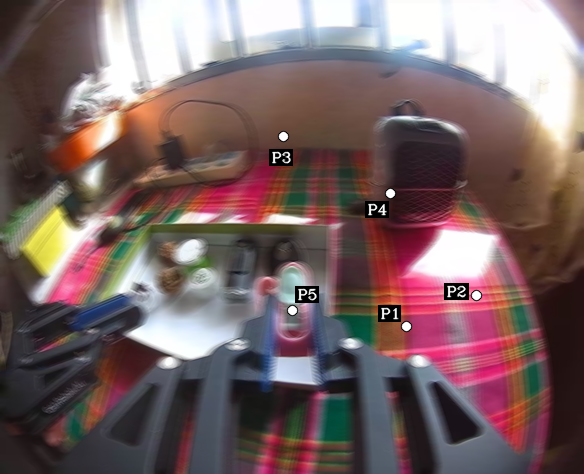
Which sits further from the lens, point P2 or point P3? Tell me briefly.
That's point P3.
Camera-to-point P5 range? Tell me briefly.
Roughly 10.6cm from the viewpoint.
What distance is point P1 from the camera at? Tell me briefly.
Around 16.9cm.
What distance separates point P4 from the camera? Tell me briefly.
The camera is 21.1cm from point P4.
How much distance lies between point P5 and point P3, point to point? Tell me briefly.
Close to 42.2cm.
